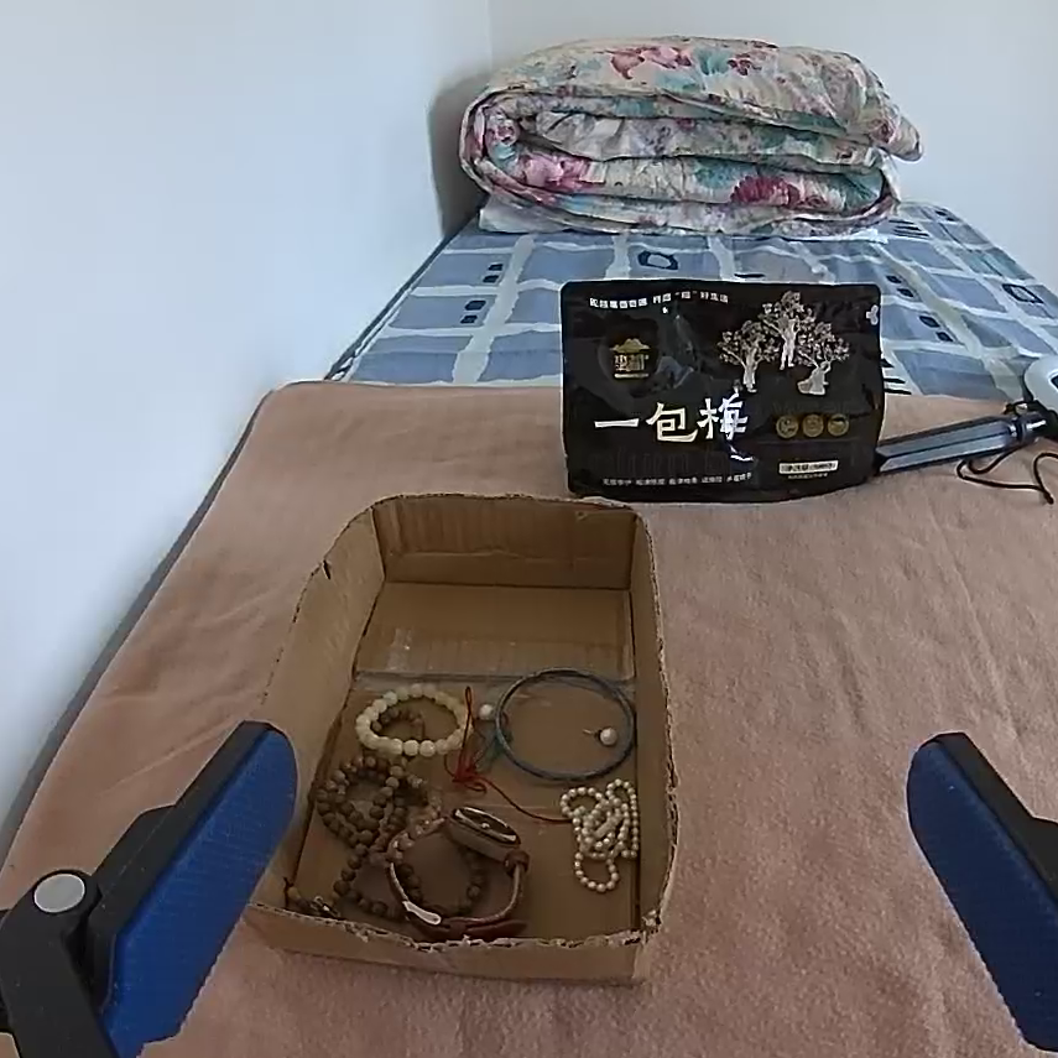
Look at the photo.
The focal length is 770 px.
Which fits the blank to make this false, farther from or closer to: 'the black snack pouch is ___ the camera than the watch'?

closer to

To drag the open cardboard box at pixel 344,611 toward the middle of the image, which side of it do you hold, right or left?

right

Suppose the image is cut in two down the middle and only the right piece is saved. Is the part of the open cardboard box at pixel 344,611 in the saved piece?

no

If a radar at the camera scanned the scene, which of the black snack pouch or the watch would give the longer echo delay?

the black snack pouch

Suppose a robot drags the black snack pouch a little to the right. Relative to the image, is that away from the centre or toward the centre?

away from the centre

Should someone behind the camera, looking the same way, grab the black snack pouch with their right or left hand to avoid reaching across their body?

right

